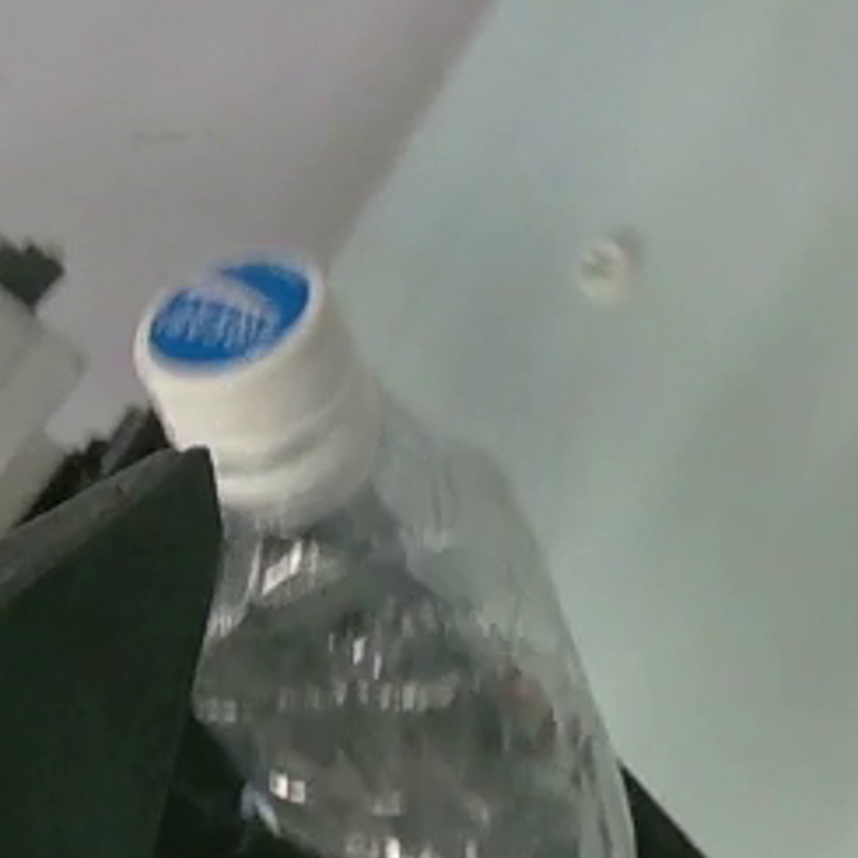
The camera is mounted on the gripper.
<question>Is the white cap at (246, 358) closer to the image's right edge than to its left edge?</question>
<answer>no</answer>
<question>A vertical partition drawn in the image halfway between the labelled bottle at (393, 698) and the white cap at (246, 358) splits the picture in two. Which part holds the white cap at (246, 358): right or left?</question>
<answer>left</answer>
